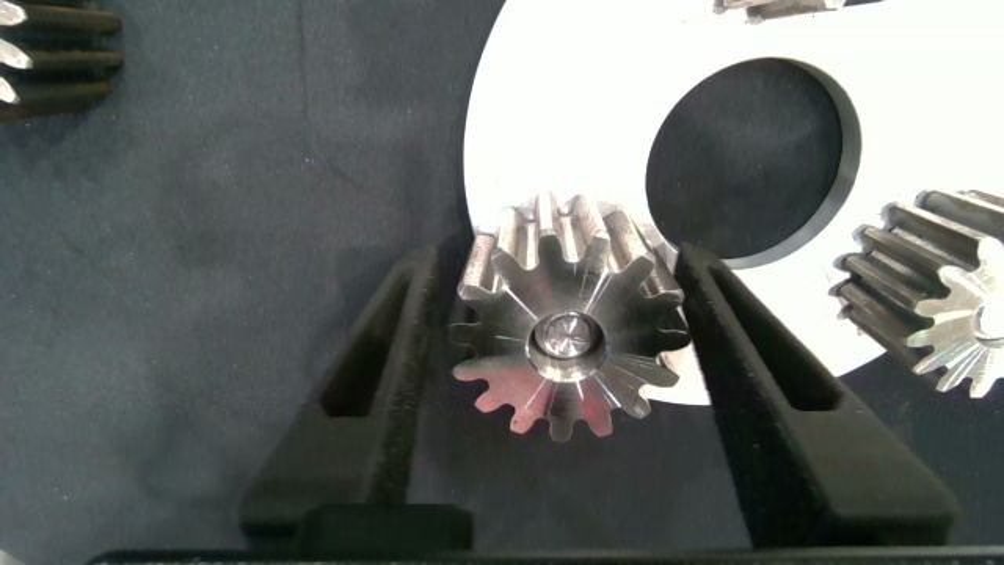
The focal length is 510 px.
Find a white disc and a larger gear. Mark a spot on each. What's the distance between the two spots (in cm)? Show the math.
White disc: pixel (593, 63), depth ≈ 11.1 cm
Larger gear: pixel (570, 289), depth ≈ 9.8 cm
Difference in the image plane ≈ 5.0 cm
Depth difference = 11.1 - 9.8 = 1.3 cm
Straight-line distance = sqrt(difference in the image plane^2 + depth difference^2) = sqrt(5.0^2 + 1.3^2) = 5.2 cm
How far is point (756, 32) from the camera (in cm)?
10.8
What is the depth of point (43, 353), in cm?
15.6
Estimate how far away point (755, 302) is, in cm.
9.8
